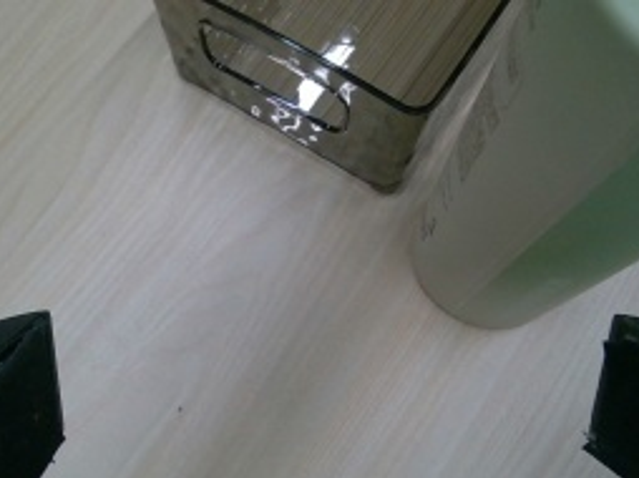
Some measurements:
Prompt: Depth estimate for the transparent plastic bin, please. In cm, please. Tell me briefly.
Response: 22.5 cm or so.

